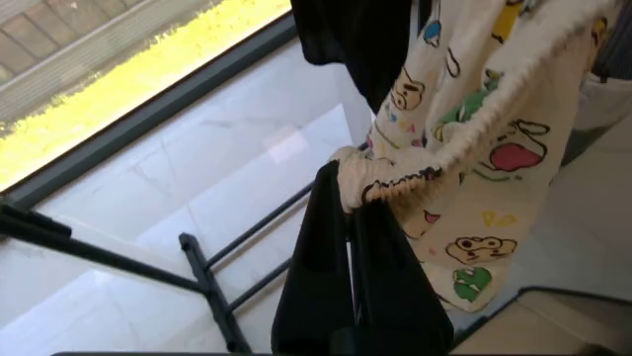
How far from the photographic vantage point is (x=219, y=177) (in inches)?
32.40

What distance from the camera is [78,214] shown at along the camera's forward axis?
868mm

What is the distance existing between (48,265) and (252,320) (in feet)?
1.859

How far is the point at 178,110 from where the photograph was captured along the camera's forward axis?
37.37 inches

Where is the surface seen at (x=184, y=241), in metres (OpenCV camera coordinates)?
(-0.300, 0.150, 0.751)

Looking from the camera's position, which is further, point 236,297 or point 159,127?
point 159,127

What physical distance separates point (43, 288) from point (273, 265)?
1.895ft

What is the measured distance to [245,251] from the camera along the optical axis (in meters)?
0.717

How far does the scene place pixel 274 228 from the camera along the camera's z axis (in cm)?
72.6

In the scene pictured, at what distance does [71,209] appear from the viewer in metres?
0.880

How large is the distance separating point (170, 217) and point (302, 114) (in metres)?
0.422

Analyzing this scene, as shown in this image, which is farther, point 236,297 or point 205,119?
point 205,119

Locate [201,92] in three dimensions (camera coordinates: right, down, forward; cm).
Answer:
(-32.7, -24.7, 95.1)

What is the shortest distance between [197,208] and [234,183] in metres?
0.109

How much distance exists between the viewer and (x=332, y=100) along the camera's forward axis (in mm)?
852

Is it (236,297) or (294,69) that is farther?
(294,69)

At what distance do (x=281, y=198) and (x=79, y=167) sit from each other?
0.616 meters

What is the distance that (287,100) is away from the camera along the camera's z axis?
88.9cm

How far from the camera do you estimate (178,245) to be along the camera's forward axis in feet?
2.496

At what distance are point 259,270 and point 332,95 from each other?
47.7cm

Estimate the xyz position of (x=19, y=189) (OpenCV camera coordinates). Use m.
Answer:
(-0.819, 0.035, 0.903)
